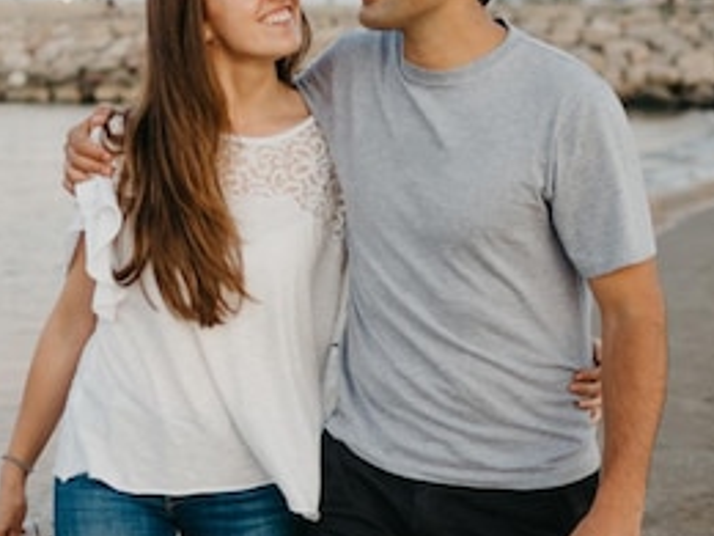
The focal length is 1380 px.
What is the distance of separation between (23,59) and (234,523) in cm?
5678

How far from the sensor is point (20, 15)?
7392 cm

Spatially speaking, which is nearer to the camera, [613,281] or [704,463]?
[613,281]

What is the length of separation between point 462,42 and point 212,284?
66 centimetres

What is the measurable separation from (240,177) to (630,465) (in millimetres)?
924

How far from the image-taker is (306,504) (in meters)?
2.67

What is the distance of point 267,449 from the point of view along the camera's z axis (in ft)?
8.67

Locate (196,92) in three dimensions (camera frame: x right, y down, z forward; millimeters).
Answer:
(-313, -342, 2679)

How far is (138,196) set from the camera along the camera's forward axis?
2654mm

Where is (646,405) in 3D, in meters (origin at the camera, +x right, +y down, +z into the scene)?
(0.51, 0.24, 2.43)

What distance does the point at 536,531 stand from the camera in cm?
260

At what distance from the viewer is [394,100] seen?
267 cm

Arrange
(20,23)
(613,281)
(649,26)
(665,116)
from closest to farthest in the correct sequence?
1. (613,281)
2. (665,116)
3. (649,26)
4. (20,23)

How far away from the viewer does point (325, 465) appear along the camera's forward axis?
8.93 ft

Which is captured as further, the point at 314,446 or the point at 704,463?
the point at 704,463

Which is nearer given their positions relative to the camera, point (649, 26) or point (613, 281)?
point (613, 281)

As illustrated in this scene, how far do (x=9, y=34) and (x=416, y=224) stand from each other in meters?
62.9

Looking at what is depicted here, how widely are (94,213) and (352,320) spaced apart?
555mm

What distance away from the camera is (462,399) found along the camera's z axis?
2.58 metres

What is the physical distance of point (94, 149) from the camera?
9.04 feet

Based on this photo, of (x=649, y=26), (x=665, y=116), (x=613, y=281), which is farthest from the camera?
(x=649, y=26)

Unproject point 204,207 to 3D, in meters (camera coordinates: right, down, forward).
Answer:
(-0.29, -0.11, 2.59)

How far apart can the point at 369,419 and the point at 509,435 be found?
27cm
